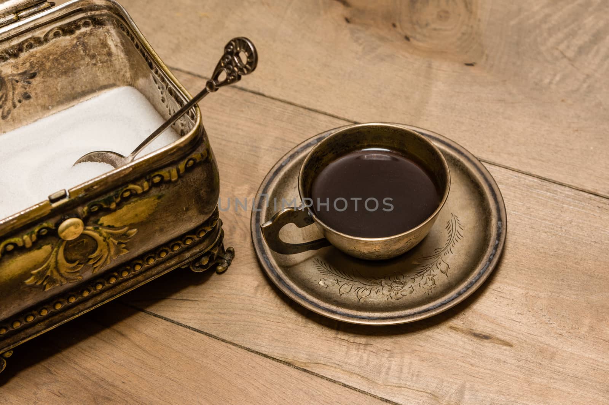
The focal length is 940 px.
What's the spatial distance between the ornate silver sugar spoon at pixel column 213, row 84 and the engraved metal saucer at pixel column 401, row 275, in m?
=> Approximately 0.132 m.
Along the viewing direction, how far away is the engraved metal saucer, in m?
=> Approximately 0.462 m.
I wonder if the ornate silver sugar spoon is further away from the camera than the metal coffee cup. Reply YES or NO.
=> NO.
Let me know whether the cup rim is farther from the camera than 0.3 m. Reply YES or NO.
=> YES.
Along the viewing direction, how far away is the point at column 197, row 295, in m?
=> Approximately 0.479 m.
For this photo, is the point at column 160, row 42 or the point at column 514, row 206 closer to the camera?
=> The point at column 514, row 206.
